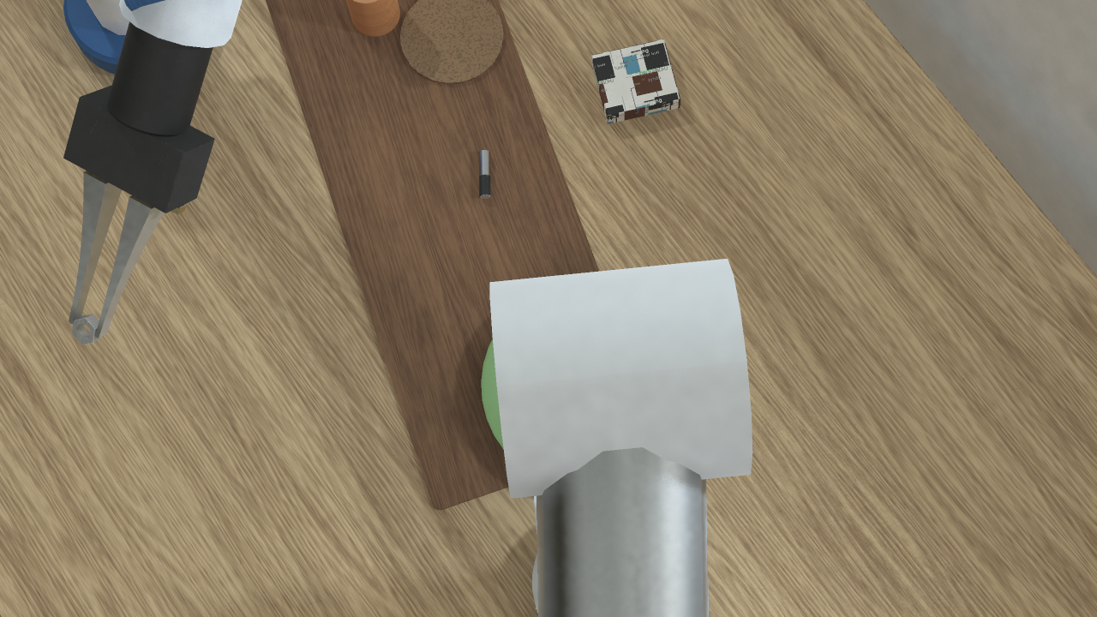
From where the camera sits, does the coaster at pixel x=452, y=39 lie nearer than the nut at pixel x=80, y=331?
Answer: No
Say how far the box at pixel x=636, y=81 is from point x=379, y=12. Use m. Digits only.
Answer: 0.24
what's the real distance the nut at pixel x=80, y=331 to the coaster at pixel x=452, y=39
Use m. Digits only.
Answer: 0.52
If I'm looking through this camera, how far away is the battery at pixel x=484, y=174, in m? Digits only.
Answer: 1.74
